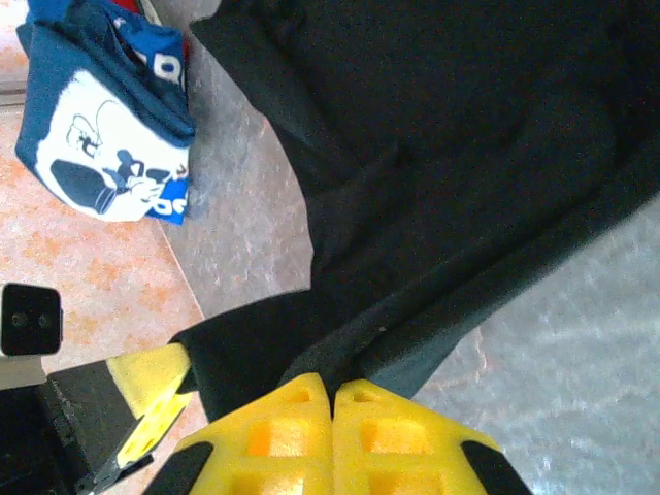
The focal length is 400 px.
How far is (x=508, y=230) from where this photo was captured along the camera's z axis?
172 mm

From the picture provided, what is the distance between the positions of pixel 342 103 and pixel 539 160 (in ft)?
0.492

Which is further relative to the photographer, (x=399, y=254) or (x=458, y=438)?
(x=399, y=254)

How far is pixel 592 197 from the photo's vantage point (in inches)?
7.59

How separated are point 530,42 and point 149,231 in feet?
2.336

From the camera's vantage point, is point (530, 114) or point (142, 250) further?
point (142, 250)

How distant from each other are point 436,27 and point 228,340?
0.725 ft

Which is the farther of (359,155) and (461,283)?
(359,155)

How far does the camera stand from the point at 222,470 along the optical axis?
57 millimetres

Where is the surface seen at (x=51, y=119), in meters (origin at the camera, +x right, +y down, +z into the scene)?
(-0.306, -0.135, 0.432)

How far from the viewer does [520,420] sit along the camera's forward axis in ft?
0.966

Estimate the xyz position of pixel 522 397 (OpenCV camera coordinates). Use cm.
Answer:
(13.5, 11.0, 28.6)

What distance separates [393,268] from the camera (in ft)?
0.959

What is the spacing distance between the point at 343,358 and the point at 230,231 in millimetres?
431

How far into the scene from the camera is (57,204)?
2.219 ft

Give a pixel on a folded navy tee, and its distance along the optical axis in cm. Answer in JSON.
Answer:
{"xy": [103, 134], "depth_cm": 42.4}

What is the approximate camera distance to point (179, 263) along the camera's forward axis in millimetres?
671

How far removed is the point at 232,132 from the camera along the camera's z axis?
0.430 m
